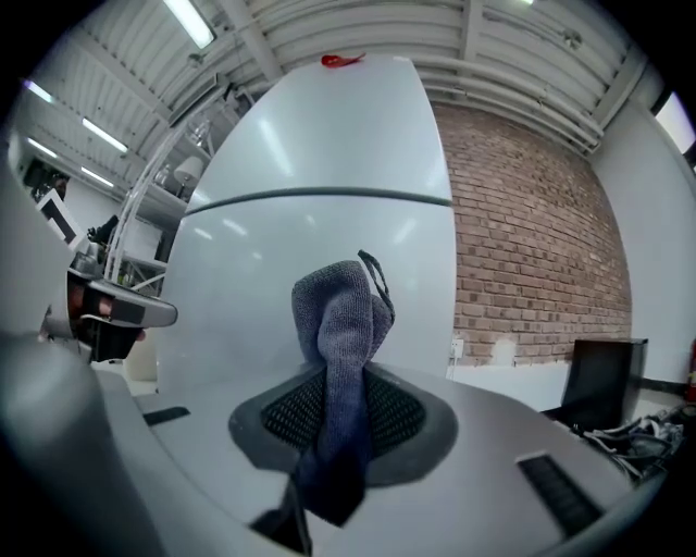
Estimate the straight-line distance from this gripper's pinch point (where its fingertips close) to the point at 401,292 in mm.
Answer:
93

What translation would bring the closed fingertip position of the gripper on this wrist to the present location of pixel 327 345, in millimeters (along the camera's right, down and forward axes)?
(-5, -13, -9)

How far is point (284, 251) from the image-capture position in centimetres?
18.9

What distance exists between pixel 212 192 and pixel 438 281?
0.413m

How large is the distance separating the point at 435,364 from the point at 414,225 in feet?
0.485

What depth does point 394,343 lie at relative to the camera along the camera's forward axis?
152 millimetres

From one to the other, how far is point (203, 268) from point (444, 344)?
1.122ft

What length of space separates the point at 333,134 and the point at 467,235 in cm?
80.7

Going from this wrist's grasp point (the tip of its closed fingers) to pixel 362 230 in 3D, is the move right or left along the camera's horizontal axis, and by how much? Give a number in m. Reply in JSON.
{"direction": "right", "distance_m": 0.024}

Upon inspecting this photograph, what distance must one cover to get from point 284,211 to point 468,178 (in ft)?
3.691

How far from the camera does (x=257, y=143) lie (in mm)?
258

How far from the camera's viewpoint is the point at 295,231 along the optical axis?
7.52 inches

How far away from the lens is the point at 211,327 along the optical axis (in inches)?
7.55

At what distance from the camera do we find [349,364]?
9.0 centimetres

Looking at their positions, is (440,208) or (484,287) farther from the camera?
(484,287)

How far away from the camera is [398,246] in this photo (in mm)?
169

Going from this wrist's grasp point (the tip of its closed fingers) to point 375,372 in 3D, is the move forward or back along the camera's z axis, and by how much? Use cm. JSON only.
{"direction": "back", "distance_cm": 2.1}

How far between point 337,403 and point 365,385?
2.1 cm

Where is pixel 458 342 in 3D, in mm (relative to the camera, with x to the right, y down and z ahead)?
(507, 277, 642)

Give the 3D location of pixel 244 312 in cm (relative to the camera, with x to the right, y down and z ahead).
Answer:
(-12.8, 3.9, 18.5)

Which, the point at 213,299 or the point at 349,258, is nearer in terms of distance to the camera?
the point at 349,258

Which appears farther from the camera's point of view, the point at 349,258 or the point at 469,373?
the point at 469,373

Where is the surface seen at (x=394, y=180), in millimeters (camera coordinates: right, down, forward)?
(60, -128, 185)

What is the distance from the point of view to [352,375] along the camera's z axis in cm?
8.9

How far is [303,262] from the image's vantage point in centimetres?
18.2

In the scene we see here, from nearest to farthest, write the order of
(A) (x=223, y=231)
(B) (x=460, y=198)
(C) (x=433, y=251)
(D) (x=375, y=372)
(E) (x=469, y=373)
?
1. (D) (x=375, y=372)
2. (C) (x=433, y=251)
3. (A) (x=223, y=231)
4. (E) (x=469, y=373)
5. (B) (x=460, y=198)

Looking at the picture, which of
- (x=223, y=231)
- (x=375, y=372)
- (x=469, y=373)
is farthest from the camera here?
(x=469, y=373)
